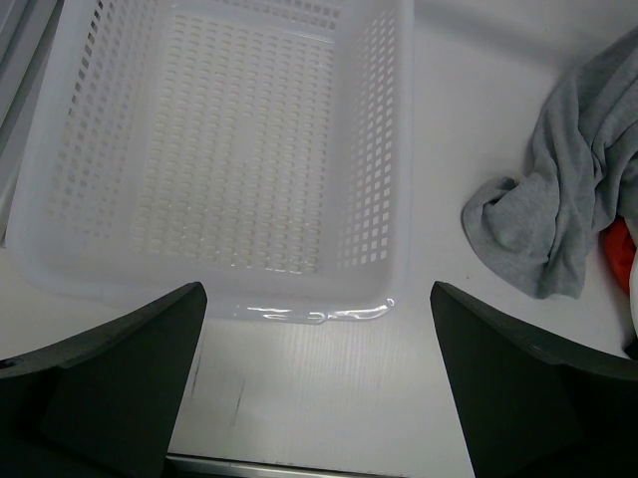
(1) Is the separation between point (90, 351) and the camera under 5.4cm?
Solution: no
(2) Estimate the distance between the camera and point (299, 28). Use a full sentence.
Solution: In this image, the depth of point (299, 28) is roughly 42.3cm.
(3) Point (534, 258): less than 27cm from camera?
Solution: no
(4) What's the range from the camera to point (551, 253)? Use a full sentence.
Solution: Along the camera's viewing axis, point (551, 253) is 43.5cm out.
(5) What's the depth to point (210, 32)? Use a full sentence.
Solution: From the viewpoint of this photo, point (210, 32) is 40.1cm away.
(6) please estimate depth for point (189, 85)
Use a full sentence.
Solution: The depth of point (189, 85) is 38.5cm.
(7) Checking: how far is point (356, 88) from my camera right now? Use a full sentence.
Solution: The camera's distance to point (356, 88) comes out to 39.1cm.
